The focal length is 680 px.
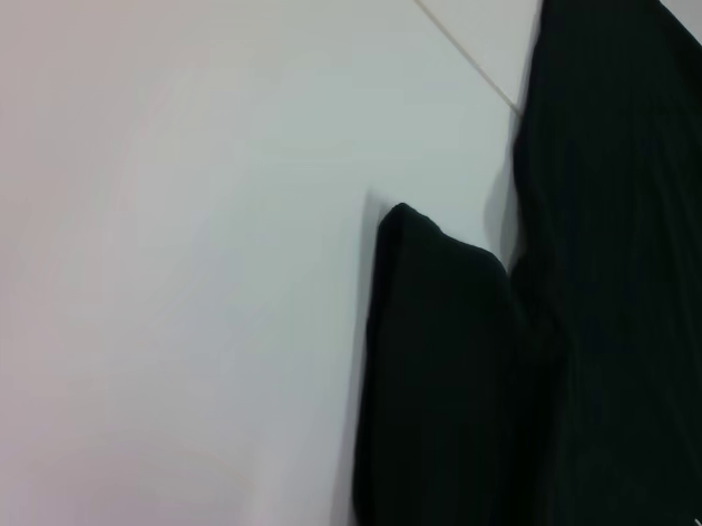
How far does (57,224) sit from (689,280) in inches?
15.27

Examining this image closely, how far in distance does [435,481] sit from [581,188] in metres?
0.203

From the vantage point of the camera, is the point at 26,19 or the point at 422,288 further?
the point at 422,288

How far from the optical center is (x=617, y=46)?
1.545ft

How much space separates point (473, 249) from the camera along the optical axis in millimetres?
263

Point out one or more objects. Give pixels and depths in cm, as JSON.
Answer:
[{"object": "sleeve", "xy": [441, 366], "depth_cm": 23.6}]

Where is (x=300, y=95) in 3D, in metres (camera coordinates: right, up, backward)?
(-0.017, 0.057, -0.232)

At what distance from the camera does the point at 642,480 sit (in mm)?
303

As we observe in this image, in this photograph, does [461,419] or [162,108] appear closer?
[162,108]

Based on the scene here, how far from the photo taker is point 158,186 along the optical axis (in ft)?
0.587

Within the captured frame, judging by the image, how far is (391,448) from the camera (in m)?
0.207

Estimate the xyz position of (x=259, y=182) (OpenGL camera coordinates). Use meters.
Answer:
(-0.028, 0.024, -0.205)

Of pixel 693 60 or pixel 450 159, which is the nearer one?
pixel 450 159

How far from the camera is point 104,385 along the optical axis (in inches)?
5.97

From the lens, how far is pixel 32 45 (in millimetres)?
167

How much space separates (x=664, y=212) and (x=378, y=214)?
0.270 m

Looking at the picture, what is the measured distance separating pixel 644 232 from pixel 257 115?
0.906ft

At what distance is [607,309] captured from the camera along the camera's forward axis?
13.30 inches
